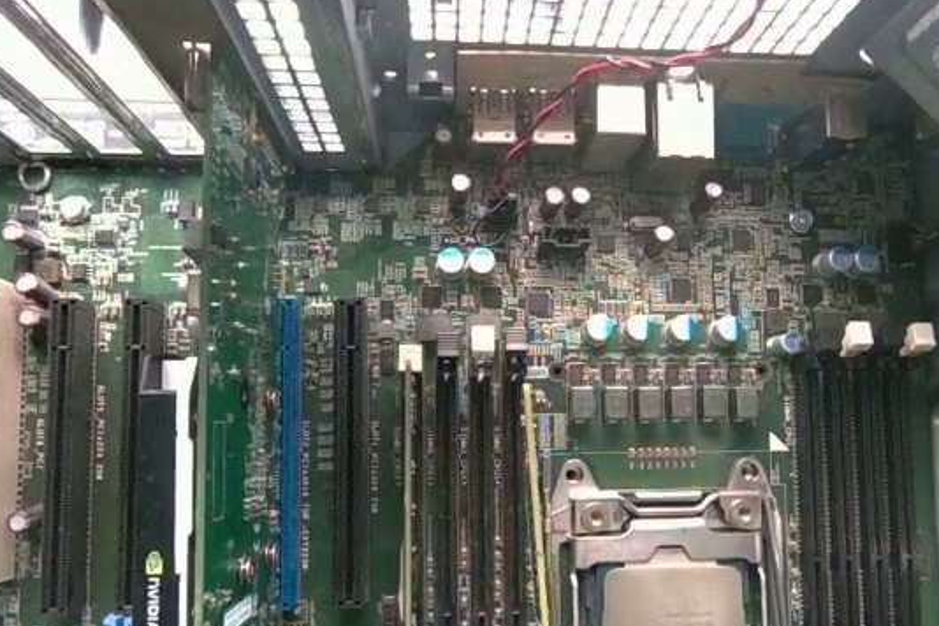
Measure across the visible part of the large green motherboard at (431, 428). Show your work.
Actual size ~ 26.0 cm
Edges: (90, 438), (918, 414)
Size in the image = sqrt((918 - 90)**2 + (438 - 414)**2) = 828 px
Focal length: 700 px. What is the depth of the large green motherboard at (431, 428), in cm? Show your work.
Distance from the camera = focal length * actual size / size in the image = 700 * 26.0 / 828 = 22.0 cm
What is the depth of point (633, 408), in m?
0.218
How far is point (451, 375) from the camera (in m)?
0.209
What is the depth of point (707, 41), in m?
0.185
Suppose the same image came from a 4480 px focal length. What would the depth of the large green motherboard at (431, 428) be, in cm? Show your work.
Distance from the camera = focal length * actual size / size in the image = 4480 * 26.0 / 828 = 140.7 cm
